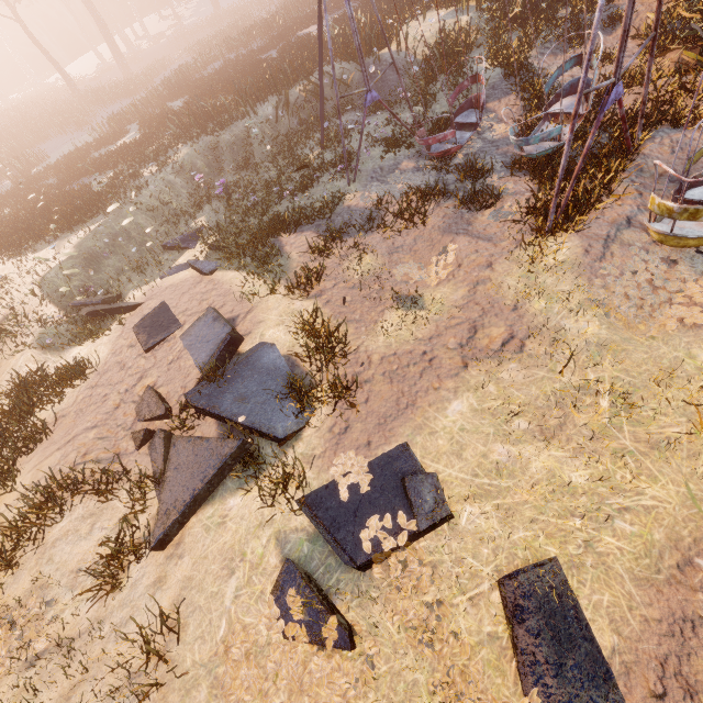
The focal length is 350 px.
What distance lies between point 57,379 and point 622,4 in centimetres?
2030

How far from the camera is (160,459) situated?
238 inches

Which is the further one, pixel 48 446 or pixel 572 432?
pixel 48 446

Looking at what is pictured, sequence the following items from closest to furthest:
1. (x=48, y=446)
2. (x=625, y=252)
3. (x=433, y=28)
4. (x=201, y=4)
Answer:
(x=625, y=252), (x=48, y=446), (x=433, y=28), (x=201, y=4)

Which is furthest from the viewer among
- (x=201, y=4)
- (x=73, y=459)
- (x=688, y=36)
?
(x=201, y=4)

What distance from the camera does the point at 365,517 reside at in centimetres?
440

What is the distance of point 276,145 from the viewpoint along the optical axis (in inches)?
558

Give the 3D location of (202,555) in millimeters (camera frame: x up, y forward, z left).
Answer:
(-2824, 4871, 2063)

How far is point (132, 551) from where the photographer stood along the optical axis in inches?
198

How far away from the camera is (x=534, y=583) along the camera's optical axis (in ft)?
11.4

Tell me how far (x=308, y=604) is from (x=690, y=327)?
6145mm

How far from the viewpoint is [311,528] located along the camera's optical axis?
460cm

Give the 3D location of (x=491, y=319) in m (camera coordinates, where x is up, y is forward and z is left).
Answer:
(0.53, 5.75, -2.29)

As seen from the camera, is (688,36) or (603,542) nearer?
(603,542)

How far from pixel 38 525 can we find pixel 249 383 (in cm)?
394

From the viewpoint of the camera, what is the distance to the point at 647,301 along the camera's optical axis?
5.27m

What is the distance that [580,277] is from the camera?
566 cm

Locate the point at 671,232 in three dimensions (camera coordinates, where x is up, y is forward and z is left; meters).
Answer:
(1.68, 4.95, -4.51)

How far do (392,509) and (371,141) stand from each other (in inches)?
453

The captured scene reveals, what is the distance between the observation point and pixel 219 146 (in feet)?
48.9

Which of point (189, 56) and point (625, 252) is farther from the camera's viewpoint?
point (189, 56)

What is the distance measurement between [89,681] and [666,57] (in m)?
17.2

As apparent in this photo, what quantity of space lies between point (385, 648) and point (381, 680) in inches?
9.7
